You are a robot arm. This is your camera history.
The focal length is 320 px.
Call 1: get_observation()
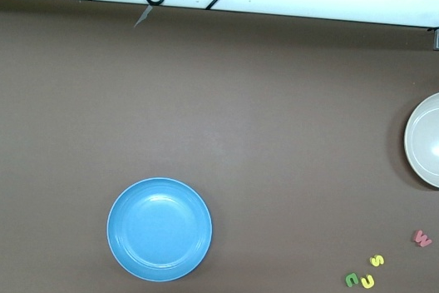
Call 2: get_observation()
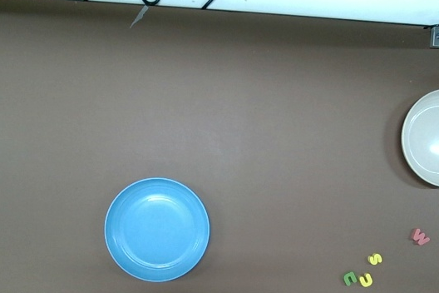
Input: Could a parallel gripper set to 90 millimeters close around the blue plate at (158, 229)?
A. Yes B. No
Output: B. No
